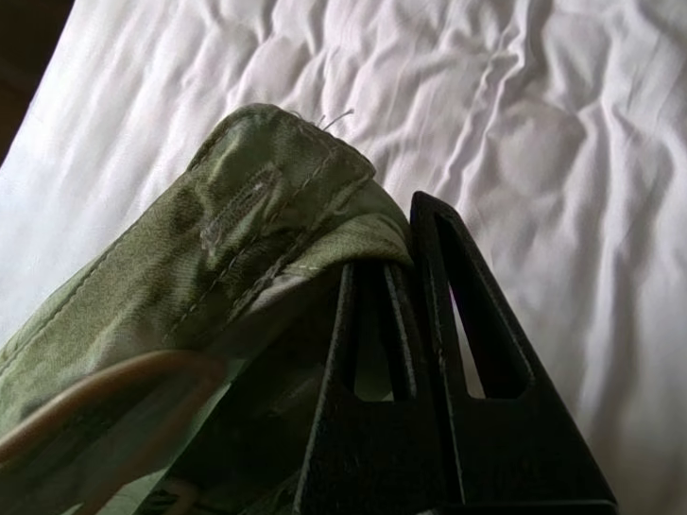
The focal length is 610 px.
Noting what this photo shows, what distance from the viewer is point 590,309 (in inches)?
14.11

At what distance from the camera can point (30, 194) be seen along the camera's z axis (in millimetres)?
672

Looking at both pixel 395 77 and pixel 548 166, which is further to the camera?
pixel 395 77

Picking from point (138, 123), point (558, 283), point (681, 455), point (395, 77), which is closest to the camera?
point (681, 455)

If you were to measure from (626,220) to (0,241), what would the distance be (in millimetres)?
640

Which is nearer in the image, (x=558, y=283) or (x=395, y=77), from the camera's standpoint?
(x=558, y=283)

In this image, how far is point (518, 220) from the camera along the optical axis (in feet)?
1.28

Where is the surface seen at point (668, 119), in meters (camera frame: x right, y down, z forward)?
(0.194, -0.082, 0.353)

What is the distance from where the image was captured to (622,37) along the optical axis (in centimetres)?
37.5

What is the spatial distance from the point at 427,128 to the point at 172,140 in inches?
10.43

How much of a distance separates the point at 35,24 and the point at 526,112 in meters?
1.35

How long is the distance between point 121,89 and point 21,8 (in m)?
0.96

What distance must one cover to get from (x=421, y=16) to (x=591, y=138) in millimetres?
164

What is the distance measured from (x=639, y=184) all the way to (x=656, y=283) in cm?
6.0

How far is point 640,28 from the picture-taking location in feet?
1.21

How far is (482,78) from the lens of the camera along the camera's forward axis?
42.2 cm

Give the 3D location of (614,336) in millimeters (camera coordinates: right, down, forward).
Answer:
(157, 46, 349)

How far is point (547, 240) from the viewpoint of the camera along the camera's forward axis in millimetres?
380

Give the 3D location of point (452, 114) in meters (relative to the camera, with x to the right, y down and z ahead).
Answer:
(0.077, -0.102, 0.429)

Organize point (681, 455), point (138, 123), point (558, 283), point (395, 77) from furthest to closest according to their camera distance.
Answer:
1. point (138, 123)
2. point (395, 77)
3. point (558, 283)
4. point (681, 455)

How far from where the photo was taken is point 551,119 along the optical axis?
0.39 metres

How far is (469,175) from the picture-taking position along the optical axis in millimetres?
415

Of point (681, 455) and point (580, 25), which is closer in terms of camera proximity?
point (681, 455)
